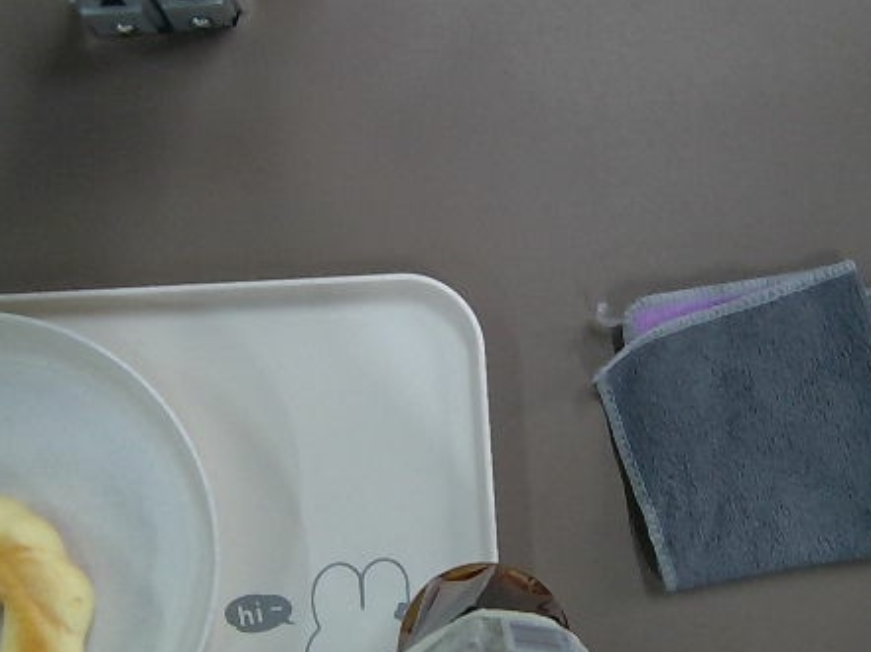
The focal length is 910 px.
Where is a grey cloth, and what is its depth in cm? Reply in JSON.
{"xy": [757, 404], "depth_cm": 39.8}
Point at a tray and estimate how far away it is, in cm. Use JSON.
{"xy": [328, 398], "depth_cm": 40.0}
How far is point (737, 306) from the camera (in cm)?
39.7
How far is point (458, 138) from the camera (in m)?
0.41
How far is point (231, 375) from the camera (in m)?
0.40
